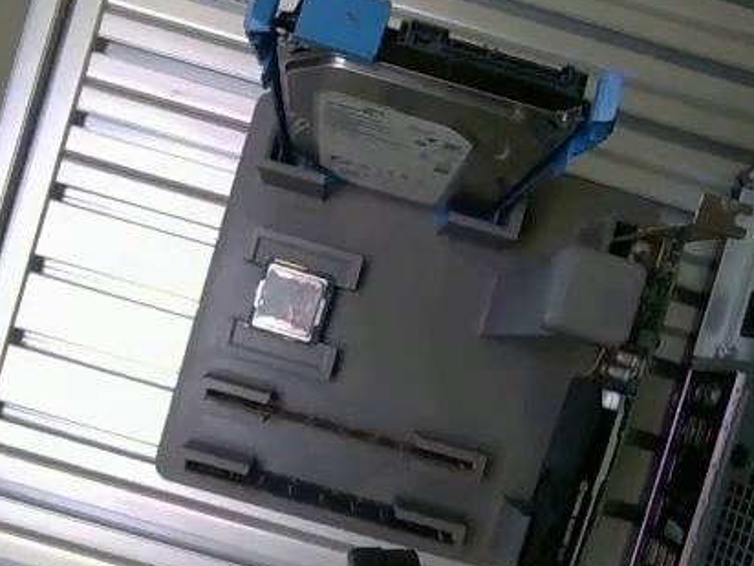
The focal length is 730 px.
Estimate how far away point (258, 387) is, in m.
0.365
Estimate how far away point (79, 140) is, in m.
0.376
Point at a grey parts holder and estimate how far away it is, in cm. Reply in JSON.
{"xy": [398, 427], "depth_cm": 37.1}
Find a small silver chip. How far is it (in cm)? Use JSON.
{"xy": [291, 295], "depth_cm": 35.9}
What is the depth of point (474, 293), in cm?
37.1
